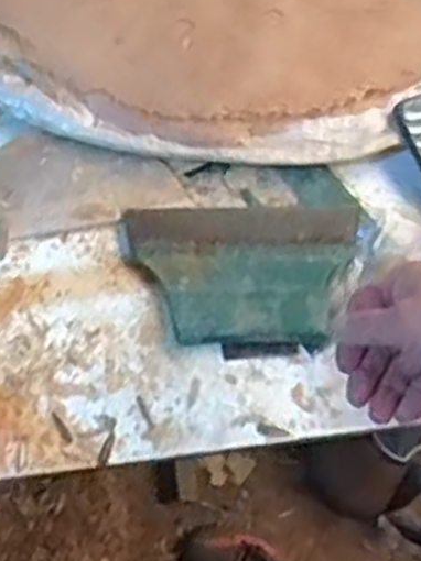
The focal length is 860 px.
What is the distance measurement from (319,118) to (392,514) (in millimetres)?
745

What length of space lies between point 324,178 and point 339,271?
9.2 centimetres

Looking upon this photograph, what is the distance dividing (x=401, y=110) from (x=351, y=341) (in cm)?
33.3

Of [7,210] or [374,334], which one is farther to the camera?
[7,210]

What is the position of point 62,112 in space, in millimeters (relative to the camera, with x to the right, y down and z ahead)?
(-135, -152, 767)

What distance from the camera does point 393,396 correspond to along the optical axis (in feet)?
1.807

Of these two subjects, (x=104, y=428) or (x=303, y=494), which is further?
(x=303, y=494)

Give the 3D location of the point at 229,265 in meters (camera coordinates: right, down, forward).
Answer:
(0.016, -0.014, 0.742)

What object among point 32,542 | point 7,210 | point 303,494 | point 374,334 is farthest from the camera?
point 303,494

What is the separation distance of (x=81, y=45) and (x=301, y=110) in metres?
0.214

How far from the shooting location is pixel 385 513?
136.0cm

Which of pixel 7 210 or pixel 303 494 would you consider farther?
pixel 303 494

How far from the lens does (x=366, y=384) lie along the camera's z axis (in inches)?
21.67

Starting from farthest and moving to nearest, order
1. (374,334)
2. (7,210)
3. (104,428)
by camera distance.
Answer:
1. (7,210)
2. (104,428)
3. (374,334)

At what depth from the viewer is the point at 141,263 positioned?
0.742 metres

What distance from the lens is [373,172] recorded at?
0.809 metres

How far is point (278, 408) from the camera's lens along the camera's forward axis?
2.321 ft

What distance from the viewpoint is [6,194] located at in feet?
2.464

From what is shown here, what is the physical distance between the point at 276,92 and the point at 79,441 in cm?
34.9

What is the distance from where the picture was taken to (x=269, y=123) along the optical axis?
0.776m

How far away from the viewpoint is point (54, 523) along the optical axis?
107.1 centimetres

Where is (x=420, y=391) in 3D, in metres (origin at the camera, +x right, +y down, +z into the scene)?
(0.126, 0.064, 0.555)

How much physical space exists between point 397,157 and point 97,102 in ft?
0.918
